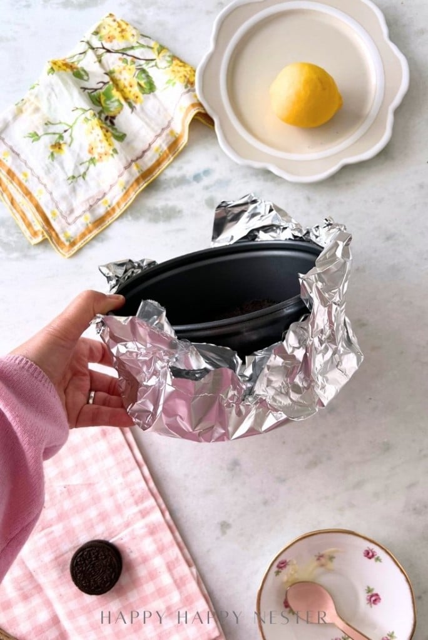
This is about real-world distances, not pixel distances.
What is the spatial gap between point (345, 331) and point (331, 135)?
0.32 metres

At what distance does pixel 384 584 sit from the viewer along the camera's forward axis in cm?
68

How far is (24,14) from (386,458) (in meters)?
0.81

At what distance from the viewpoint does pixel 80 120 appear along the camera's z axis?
0.81 m

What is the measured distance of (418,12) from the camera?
82cm

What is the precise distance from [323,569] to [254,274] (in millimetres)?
359

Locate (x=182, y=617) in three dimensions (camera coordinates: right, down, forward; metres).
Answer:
(-0.04, 0.35, 0.70)

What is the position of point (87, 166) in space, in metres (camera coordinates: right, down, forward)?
(-0.18, -0.21, 0.82)

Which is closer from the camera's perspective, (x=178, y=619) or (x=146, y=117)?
(x=178, y=619)

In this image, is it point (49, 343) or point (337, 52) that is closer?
point (49, 343)

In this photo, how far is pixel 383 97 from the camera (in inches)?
30.6

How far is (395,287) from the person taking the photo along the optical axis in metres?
0.75

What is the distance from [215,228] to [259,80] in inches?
9.7

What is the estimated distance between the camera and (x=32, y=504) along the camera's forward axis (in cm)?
58

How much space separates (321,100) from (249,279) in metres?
0.26

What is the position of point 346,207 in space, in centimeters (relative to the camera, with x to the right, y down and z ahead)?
(18, -15, 78)

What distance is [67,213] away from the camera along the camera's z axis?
2.66 ft

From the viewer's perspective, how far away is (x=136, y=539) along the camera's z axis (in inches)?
28.4

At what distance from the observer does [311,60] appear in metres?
0.81

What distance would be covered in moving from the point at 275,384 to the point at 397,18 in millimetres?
582

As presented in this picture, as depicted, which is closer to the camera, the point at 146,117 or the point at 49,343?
the point at 49,343
